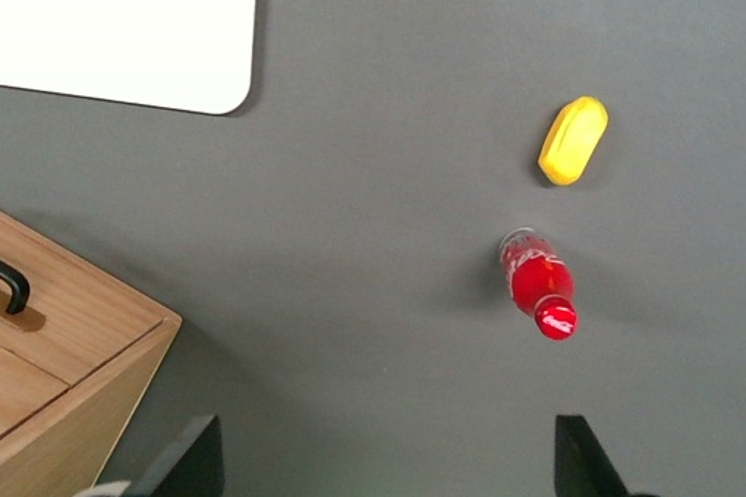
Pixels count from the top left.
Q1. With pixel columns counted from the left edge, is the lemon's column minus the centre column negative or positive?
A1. positive

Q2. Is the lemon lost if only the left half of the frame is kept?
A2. yes

